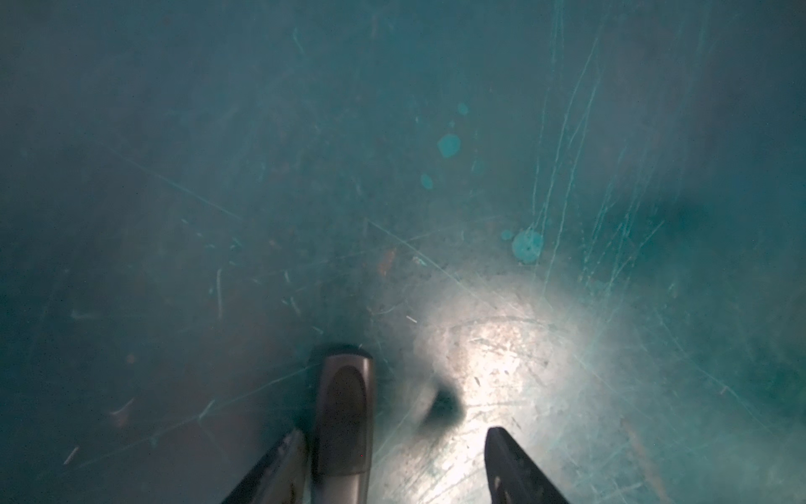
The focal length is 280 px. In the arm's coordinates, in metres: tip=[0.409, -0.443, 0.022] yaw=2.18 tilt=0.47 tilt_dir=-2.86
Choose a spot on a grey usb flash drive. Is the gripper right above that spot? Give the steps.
Grey usb flash drive: at (345, 419)
Going straight down, the gripper lands at: (397, 419)
Gap right in the picture ≈ -0.017 m
Gap up in the picture ≈ 0.003 m
Picture right, in the arm's axes = (cos(yaw), sin(yaw)) = (cos(2.18), sin(2.18)) = (-0.572, 0.820)
Picture up, in the arm's axes = (-sin(yaw), cos(yaw)) = (-0.820, -0.572)
Move = gap right × picture right + gap up × picture up = -0.017 × (-0.572, 0.820) + 0.003 × (-0.820, -0.572) = (0.007, -0.016) m
Goal = tip + move = (0.409, -0.443) + (0.007, -0.016) = (0.416, -0.459) m
Distance to move = √(0.007² + (-0.016)²) = 0.017 m
Lined up (within 0.02 m)? 0.017 < 0.02, so yes
